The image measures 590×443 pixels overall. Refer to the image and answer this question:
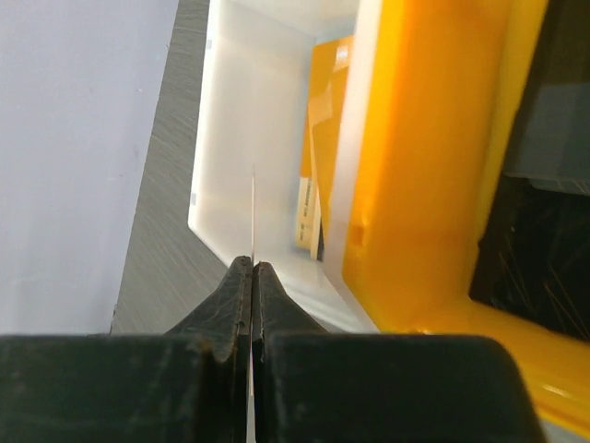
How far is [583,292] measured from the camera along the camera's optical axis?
6.00 inches

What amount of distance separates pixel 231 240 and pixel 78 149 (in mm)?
349

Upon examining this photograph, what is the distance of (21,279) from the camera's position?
0.508m

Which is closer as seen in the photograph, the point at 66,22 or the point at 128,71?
the point at 66,22

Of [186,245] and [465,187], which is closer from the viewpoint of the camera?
[465,187]

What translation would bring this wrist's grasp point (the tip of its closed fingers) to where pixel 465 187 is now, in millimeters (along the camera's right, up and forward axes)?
(87, 31, 24)

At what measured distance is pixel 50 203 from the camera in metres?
0.488

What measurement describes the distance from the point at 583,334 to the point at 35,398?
0.578ft

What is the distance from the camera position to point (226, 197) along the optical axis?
23.9 centimetres

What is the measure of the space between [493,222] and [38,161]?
0.493m

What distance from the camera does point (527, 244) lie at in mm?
166

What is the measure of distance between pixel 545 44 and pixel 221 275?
0.270 meters

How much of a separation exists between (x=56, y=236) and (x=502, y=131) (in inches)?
21.04

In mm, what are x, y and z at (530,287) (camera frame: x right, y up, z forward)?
(92, -26, 163)

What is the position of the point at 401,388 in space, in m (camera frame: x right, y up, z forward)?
(0.008, -0.013, 0.032)

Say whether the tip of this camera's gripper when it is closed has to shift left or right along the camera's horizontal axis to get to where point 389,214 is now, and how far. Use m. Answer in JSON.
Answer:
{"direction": "right", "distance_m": 0.049}

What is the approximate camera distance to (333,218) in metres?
0.149

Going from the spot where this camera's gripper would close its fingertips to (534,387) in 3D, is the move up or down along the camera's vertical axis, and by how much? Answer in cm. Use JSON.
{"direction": "down", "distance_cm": 3.6}

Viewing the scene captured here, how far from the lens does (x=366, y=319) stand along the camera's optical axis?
157 mm

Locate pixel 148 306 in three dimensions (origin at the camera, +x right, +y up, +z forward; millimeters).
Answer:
(-171, -100, 453)

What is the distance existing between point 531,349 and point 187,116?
1.146 ft

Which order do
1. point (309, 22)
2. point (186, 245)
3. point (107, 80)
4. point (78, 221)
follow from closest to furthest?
point (309, 22)
point (186, 245)
point (107, 80)
point (78, 221)

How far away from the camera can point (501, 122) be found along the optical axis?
17.3 centimetres

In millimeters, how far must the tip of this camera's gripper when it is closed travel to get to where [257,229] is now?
110

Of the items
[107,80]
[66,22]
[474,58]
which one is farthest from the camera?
[107,80]

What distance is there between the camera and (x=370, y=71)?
13.8 cm

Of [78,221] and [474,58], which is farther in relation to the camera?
[78,221]
